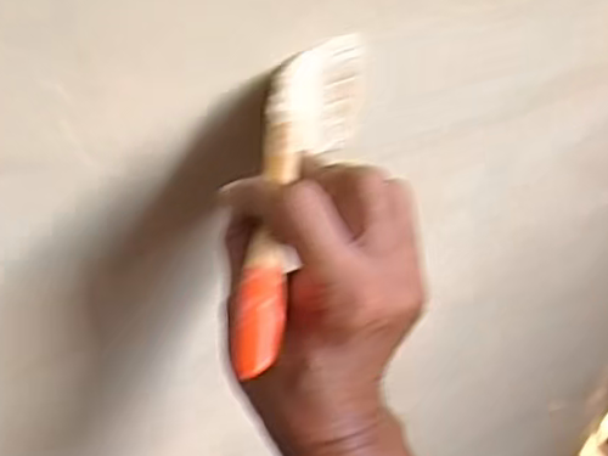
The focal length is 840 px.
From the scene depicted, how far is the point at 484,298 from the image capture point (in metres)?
0.67

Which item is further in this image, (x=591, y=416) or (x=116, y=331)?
(x=591, y=416)

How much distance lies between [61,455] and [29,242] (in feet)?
0.63

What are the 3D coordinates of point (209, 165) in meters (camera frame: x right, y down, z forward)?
(-0.049, -0.032, 0.440)

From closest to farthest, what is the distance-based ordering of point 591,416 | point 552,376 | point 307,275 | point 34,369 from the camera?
point 307,275 < point 34,369 < point 552,376 < point 591,416

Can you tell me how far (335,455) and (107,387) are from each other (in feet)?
0.70

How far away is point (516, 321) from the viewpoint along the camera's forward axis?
733 mm

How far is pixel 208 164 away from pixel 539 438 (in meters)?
0.67

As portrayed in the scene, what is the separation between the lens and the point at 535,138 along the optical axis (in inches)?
21.89

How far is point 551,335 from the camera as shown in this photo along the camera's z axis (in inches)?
31.72

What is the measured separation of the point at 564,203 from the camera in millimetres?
641

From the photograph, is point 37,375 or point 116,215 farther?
point 37,375

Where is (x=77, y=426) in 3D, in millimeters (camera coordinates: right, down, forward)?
(-144, 126, 543)

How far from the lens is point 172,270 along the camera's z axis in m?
0.48

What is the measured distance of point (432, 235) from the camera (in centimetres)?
57.7

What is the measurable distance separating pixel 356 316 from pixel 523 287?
39.8 centimetres

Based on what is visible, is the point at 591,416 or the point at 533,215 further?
the point at 591,416

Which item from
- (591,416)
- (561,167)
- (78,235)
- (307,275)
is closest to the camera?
(307,275)

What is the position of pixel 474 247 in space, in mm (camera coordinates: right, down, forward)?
(125, 14, 613)

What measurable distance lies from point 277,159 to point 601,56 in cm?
26.1

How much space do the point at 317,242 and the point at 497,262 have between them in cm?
33.7

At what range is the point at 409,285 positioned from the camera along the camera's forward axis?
350 mm

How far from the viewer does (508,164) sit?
56.3 cm
